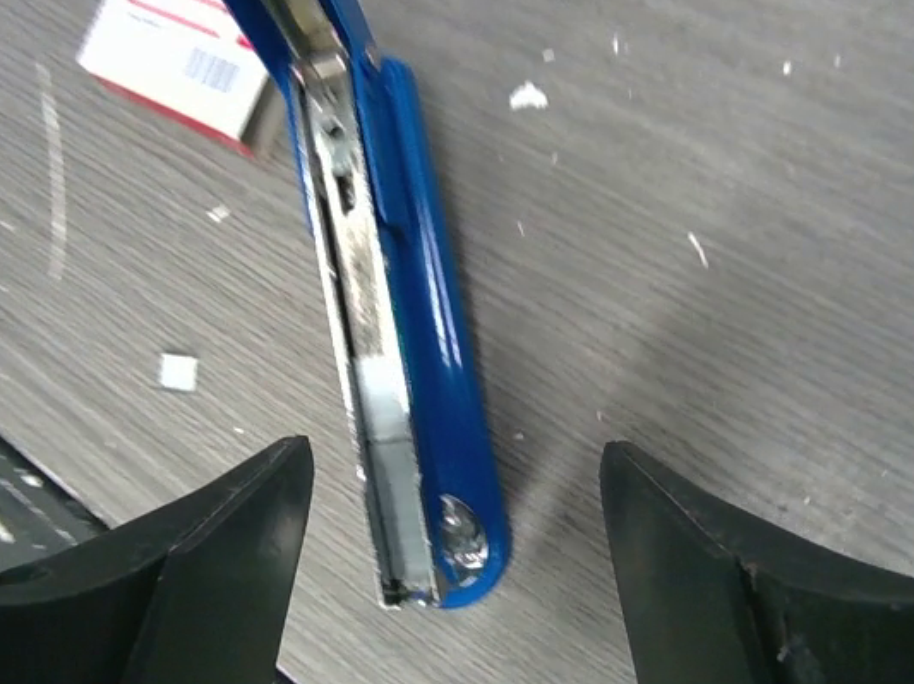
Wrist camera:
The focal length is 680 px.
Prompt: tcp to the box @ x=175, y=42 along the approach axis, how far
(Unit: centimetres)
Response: 13 centimetres

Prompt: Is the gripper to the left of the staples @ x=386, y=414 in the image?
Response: no

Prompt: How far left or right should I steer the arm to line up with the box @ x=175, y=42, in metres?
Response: left: 0.09 metres

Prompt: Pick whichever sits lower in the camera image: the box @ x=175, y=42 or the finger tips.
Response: the finger tips

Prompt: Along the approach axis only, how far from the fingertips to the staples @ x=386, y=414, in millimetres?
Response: 17 millimetres

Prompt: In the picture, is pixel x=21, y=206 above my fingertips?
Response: yes

